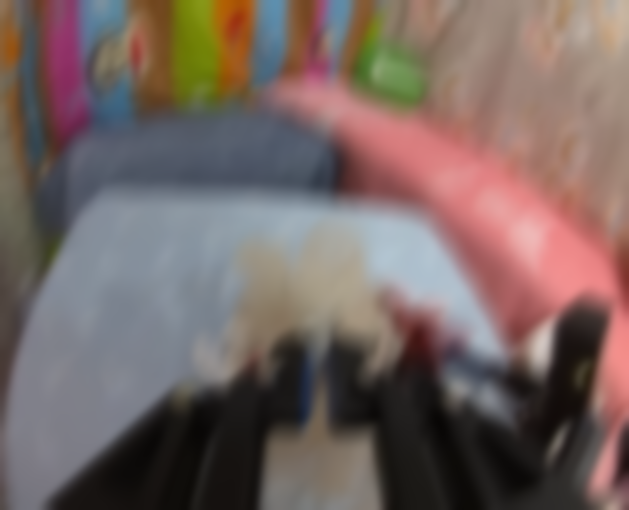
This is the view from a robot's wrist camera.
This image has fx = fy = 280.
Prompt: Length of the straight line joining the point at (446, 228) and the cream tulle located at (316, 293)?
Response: The vector from the point at (446, 228) to the cream tulle located at (316, 293) has a length of 49.9 cm.

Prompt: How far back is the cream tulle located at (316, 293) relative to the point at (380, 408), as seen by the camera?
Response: In this image, the cream tulle located at (316, 293) is behind the point at (380, 408) by roughly 7.0 cm.

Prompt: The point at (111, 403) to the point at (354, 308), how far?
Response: The straight-line distance between the point at (111, 403) and the point at (354, 308) is 25.5 cm.

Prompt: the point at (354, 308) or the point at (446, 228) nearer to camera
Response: Comparing the point at (354, 308) with the point at (446, 228), the nearer to the camera is the point at (354, 308).

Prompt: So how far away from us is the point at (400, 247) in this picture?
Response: Looking through the camera, the point at (400, 247) is about 44.3 cm away.

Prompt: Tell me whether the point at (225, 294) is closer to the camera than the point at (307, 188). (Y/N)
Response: Y.

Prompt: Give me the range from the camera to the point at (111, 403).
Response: The scene depth at the point at (111, 403) is 18.7 cm.

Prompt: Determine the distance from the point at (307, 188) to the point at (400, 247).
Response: The actual distance between the point at (307, 188) and the point at (400, 247) is close to 39.5 cm.

